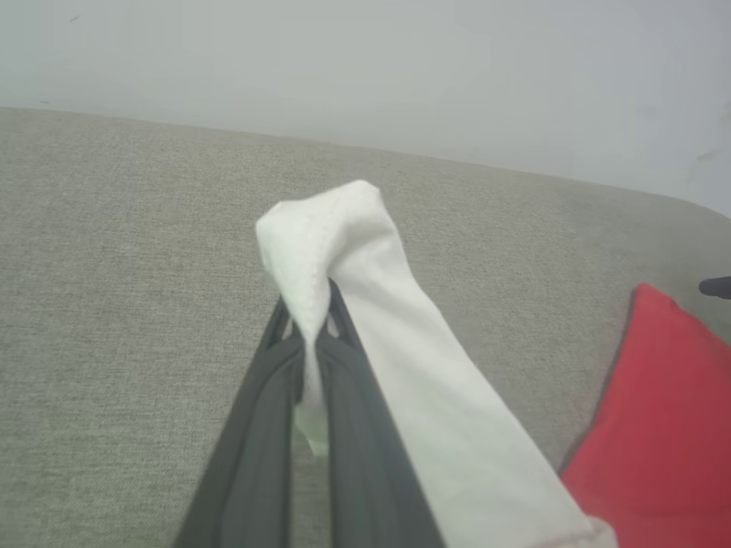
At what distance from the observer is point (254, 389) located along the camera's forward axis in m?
0.068

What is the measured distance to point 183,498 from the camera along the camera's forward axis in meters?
0.140

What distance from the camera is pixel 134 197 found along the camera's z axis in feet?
0.808

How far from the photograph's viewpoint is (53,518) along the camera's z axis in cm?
12.3

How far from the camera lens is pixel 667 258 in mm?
379

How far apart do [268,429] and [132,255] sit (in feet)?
0.641

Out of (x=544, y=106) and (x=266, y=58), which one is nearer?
(x=266, y=58)

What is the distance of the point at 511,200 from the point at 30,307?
1.282ft

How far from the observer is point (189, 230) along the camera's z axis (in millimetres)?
236

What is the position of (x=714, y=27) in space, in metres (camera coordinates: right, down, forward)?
(0.516, -0.364, 0.554)

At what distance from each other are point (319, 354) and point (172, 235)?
7.66 inches

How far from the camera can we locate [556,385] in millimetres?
229

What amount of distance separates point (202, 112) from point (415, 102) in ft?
0.999

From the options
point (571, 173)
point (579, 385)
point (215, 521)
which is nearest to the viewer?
point (215, 521)

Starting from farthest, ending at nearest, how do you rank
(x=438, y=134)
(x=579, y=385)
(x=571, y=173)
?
(x=571, y=173), (x=438, y=134), (x=579, y=385)

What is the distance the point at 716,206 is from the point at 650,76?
436mm

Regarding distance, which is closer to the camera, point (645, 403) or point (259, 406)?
point (259, 406)

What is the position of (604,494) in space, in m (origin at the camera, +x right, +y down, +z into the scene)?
(0.115, 0.107, 0.190)

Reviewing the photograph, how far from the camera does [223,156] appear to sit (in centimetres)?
32.3

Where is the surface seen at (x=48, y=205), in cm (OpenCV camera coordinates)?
(-20.7, -4.4, 22.0)

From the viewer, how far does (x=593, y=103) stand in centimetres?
60.7

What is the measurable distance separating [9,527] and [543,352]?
27.1 cm

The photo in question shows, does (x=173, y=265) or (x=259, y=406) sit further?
(x=173, y=265)
